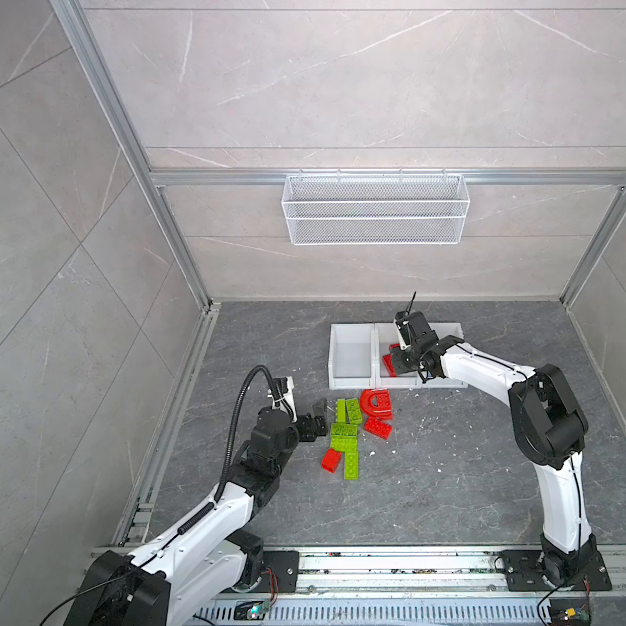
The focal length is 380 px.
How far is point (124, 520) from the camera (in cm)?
86.3
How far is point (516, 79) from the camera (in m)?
0.790
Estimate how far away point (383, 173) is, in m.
0.910
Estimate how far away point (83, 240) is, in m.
0.746
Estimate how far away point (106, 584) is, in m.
0.416
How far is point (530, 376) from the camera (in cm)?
58.0
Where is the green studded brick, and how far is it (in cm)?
(340, 443), 91.7 cm
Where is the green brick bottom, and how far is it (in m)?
(351, 460), 0.892 m
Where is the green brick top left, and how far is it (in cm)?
(340, 404), 96.2 cm
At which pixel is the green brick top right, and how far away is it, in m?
(352, 406), 0.972 m
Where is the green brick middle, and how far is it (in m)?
(338, 429), 0.931 m
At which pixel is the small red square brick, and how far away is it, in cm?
(329, 461), 88.8 cm
